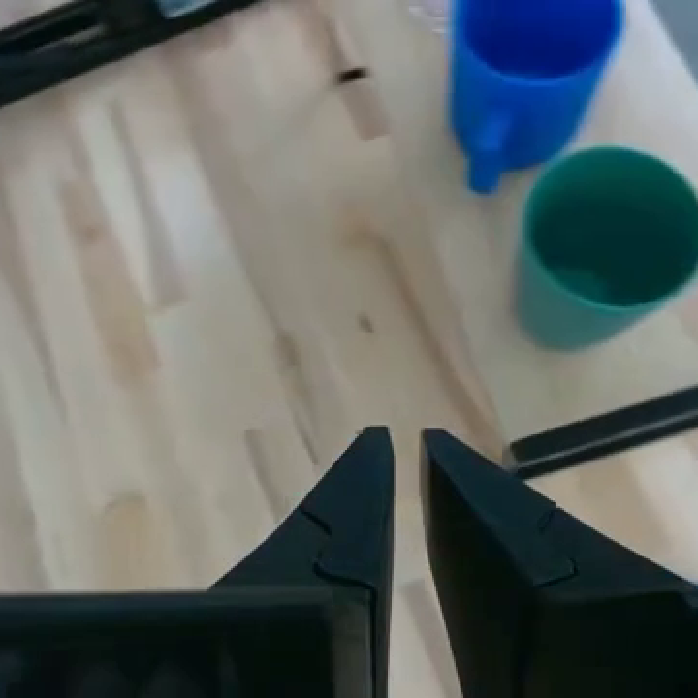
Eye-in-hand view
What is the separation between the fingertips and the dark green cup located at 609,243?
25.4 centimetres.

